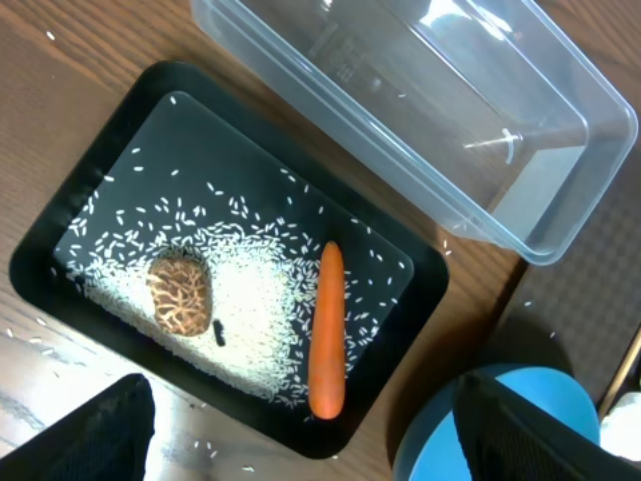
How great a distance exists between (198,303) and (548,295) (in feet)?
1.048

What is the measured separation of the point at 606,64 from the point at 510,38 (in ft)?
0.573

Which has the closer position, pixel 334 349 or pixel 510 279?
pixel 334 349

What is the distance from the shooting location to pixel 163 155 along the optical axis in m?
0.316

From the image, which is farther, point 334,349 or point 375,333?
point 375,333

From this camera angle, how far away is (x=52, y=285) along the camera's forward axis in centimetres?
30.0

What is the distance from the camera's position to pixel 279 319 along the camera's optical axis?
1.143ft

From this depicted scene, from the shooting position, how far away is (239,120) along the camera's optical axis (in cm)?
32.7

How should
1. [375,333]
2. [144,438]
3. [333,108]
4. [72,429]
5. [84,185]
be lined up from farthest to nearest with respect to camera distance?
1. [375,333]
2. [84,185]
3. [333,108]
4. [144,438]
5. [72,429]

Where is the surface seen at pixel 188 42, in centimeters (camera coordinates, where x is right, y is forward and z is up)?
(-9.8, 31.8, 14.7)

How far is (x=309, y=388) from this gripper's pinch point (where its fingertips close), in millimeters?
266

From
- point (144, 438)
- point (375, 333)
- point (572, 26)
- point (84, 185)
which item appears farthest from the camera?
point (572, 26)

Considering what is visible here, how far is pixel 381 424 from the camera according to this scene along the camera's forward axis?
1.252 feet

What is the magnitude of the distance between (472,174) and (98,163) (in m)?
0.302

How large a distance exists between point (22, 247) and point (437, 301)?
301mm

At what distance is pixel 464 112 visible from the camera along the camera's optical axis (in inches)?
14.97

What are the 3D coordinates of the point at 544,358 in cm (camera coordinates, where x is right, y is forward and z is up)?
(21.2, 41.8, -11.2)

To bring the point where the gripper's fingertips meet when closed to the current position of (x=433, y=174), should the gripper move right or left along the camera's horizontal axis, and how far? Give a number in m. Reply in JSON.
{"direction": "right", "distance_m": 0.074}

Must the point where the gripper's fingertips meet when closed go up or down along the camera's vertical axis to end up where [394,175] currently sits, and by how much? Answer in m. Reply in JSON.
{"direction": "up", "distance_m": 0.082}

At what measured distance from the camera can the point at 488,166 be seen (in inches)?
15.36

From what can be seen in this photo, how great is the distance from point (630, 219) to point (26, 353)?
545mm

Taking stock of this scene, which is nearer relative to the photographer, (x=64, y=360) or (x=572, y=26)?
(x=64, y=360)

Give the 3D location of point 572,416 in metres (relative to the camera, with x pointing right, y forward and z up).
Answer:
(0.220, 0.385, -0.154)

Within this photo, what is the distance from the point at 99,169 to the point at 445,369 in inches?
12.98

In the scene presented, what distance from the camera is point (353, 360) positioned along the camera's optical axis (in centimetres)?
36.8

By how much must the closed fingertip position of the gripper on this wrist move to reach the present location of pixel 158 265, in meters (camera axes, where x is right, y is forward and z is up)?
(-0.111, 0.210, 0.016)

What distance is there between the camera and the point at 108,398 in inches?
3.06
